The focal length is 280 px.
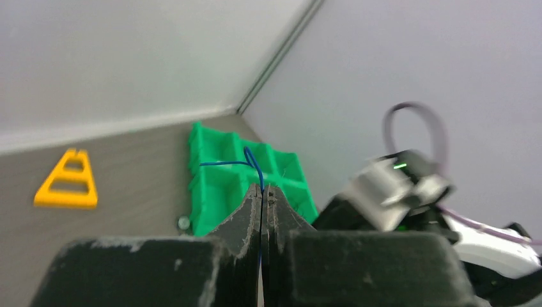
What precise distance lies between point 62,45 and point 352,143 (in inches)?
30.69

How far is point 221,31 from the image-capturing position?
2.295ft

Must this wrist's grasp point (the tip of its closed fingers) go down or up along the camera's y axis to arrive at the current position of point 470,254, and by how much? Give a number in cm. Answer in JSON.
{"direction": "down", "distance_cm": 12.3}

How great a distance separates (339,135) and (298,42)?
0.345m

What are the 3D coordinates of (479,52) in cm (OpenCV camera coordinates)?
(52.1, -25.4, 68.4)

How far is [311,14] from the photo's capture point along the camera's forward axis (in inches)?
34.63

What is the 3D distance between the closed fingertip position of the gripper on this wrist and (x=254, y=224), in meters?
0.063

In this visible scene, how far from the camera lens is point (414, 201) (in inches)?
10.52

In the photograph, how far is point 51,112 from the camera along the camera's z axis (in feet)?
1.805

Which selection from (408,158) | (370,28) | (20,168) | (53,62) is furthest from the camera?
(370,28)

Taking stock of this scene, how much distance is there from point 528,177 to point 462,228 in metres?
0.489

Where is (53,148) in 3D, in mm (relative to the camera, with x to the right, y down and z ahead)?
(-454, -13, 571)

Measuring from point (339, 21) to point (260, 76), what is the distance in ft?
1.066

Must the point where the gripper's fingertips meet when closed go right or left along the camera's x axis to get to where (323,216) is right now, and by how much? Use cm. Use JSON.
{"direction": "right", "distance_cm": 5.7}

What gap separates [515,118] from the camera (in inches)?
26.49

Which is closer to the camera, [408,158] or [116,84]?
[408,158]

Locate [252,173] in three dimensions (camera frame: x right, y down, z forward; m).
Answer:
(-0.052, 0.052, 0.761)

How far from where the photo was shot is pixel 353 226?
259mm

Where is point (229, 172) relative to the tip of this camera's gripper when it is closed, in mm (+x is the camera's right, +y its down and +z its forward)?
(-104, 29, 575)

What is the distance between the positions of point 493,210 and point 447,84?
0.363 m

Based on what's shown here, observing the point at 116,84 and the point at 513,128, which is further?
the point at 513,128

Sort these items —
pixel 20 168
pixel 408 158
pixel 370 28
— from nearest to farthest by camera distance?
pixel 408 158
pixel 20 168
pixel 370 28

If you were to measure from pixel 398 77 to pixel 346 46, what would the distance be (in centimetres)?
18.4

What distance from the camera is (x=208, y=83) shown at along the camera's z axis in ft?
2.756

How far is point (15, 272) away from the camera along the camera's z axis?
16.40 inches

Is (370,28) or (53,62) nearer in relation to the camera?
(53,62)

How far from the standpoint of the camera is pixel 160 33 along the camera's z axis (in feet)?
1.898
